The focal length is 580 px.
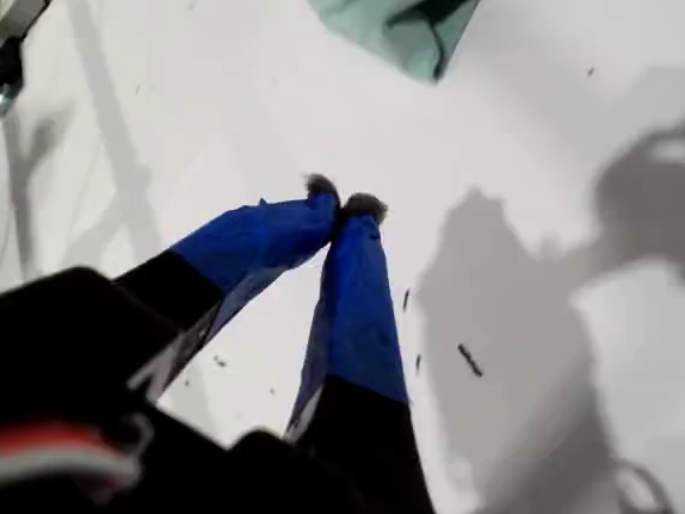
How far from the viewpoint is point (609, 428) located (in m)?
0.228

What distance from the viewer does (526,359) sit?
0.248m

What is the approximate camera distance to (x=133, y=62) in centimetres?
42.6

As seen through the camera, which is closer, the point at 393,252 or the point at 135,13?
the point at 393,252

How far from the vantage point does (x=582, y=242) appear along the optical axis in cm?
24.3

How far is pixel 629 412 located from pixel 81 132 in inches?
16.27

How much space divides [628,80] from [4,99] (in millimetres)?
512

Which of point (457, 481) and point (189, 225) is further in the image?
point (189, 225)

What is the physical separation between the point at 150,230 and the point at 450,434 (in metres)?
0.241

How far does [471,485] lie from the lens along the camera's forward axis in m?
0.253

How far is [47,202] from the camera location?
1.525 feet

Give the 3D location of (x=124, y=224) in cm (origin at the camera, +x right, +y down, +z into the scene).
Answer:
(-15.2, -2.3, 40.8)

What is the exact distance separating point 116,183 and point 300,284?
0.605 feet

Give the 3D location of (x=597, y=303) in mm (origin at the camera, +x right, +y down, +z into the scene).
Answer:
(101, 18, 236)

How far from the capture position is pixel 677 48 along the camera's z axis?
22.6 cm

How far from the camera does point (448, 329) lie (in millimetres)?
268

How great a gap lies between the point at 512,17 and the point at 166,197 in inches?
9.46

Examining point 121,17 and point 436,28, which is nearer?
point 436,28

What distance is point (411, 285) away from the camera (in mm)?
281

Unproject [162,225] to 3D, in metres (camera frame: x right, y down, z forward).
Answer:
(-0.119, -0.021, 0.387)

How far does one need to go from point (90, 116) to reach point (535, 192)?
1.136 feet
